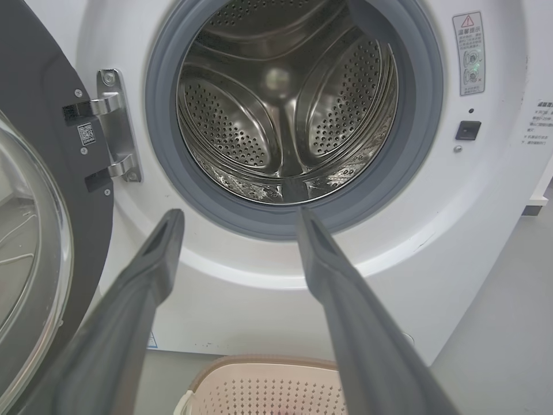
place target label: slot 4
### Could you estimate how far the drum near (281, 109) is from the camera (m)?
0.698

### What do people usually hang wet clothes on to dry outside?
A clothesline

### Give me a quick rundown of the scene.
A white front-loading washing machine stands with its door swung open to the left, showing a shiny metal drum. A pinkish perforated basket sits on the floor in front of it, and two grey gripper fingers reach in from the bottom of the view.

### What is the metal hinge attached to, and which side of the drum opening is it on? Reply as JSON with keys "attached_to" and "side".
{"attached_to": "washing machine front", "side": "left"}

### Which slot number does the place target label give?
The label gives slot 4.

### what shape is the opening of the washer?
The opening is round.

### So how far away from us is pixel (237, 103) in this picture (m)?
0.683

